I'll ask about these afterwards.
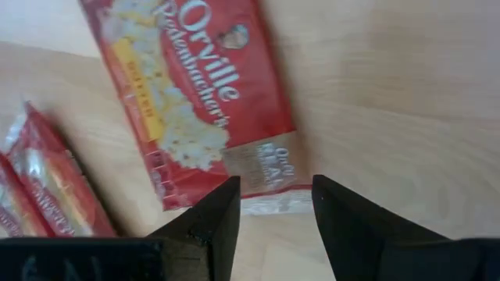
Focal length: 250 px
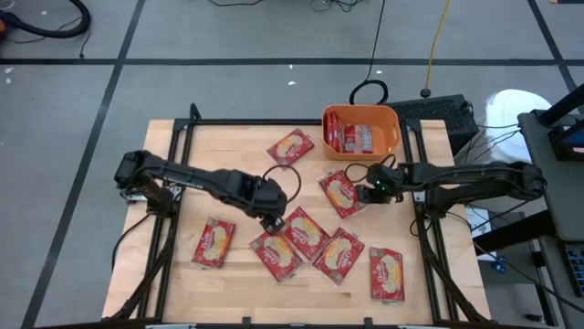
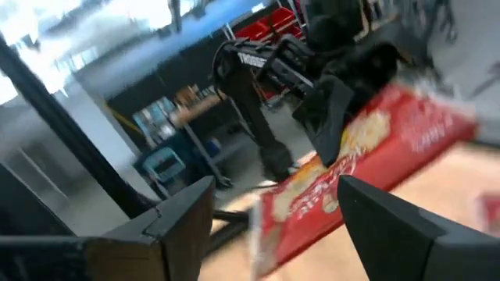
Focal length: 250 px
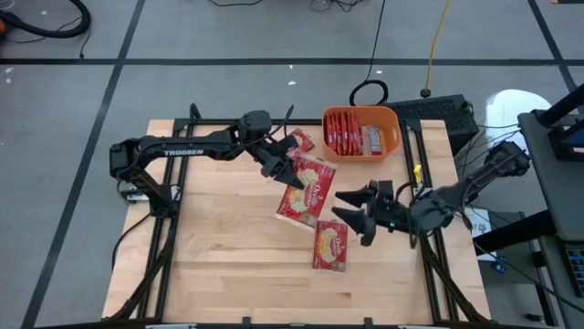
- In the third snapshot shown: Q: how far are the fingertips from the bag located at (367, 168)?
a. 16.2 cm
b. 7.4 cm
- b
